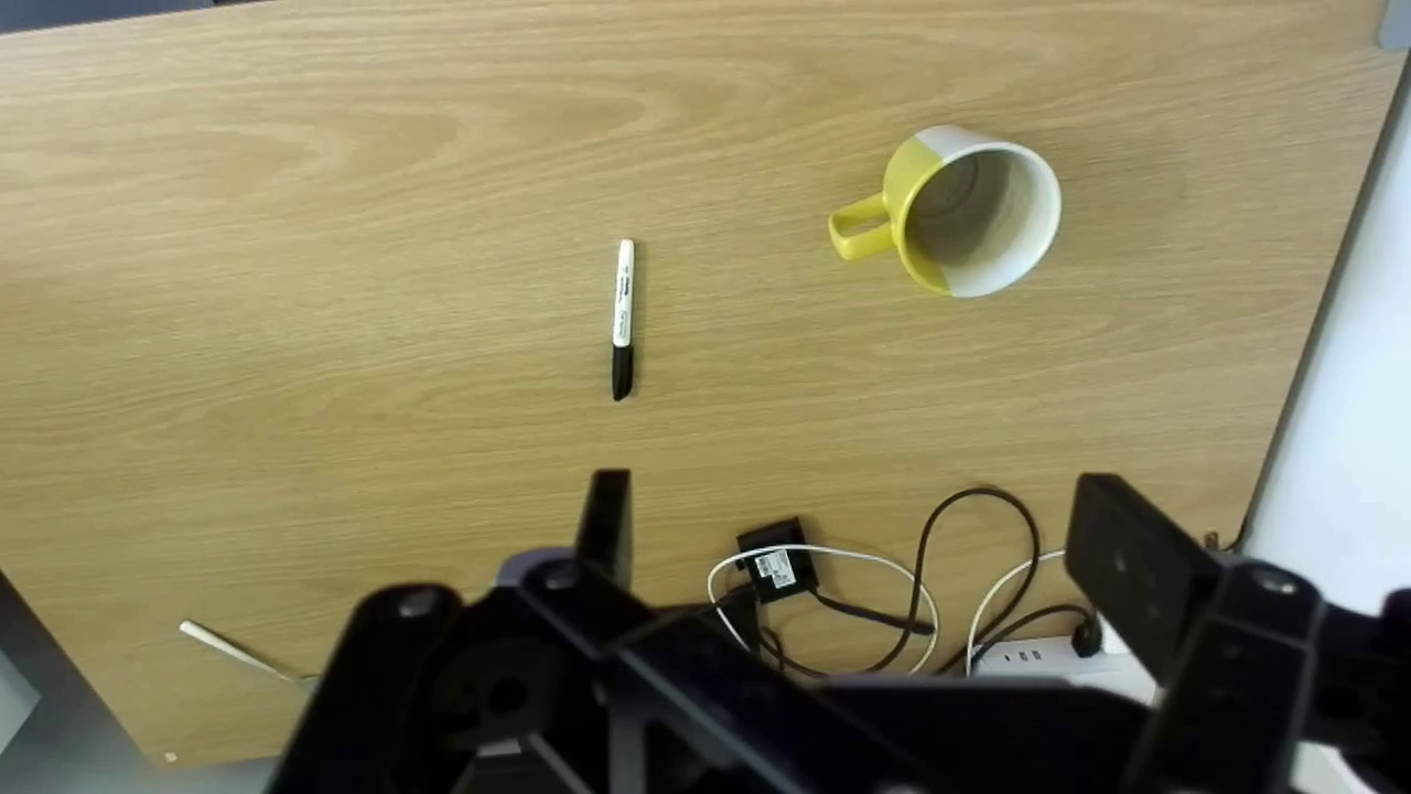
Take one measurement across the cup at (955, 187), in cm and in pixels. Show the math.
Real size ≈ 9.5 cm
Edge pixels: (921, 284), (975, 132)
Size in pixels = √((975 − 921)² + (284 − 132)²) = 161 px
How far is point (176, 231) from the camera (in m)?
0.576
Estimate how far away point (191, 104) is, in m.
0.529
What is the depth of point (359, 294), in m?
0.612
